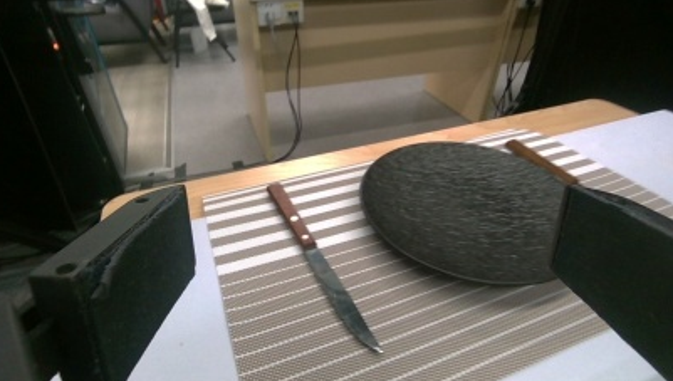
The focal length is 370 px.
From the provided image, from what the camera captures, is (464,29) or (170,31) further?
(170,31)

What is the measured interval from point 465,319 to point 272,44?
136.7cm

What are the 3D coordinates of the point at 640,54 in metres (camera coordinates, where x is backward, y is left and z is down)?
(-1.128, -0.936, -0.419)

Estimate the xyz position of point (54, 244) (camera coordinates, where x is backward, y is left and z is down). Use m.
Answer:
(-1.121, 0.884, 0.168)

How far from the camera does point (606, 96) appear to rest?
1.266m

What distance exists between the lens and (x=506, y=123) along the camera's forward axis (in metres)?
0.571

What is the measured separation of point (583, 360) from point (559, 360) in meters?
0.016

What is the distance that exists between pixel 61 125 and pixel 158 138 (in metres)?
0.863

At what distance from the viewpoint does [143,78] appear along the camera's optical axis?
104.80 inches

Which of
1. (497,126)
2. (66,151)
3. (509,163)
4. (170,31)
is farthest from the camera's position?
(170,31)

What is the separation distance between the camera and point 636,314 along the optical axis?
0.073 metres

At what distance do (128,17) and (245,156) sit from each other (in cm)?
178.1

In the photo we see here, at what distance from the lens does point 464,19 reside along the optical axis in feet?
5.505

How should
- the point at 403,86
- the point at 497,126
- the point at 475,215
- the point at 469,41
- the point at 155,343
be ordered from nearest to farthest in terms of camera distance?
the point at 155,343 → the point at 475,215 → the point at 497,126 → the point at 469,41 → the point at 403,86

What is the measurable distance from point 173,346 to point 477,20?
187.8cm

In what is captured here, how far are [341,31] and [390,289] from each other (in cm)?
141.0

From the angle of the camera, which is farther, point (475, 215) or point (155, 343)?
point (475, 215)

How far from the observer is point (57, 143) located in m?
1.082

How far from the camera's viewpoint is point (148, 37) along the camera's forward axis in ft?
9.143

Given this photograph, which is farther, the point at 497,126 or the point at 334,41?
the point at 334,41

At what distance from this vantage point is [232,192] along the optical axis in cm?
40.6

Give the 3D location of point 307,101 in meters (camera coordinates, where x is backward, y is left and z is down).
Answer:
(-2.311, 0.181, -0.564)

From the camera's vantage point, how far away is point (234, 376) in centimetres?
23.2
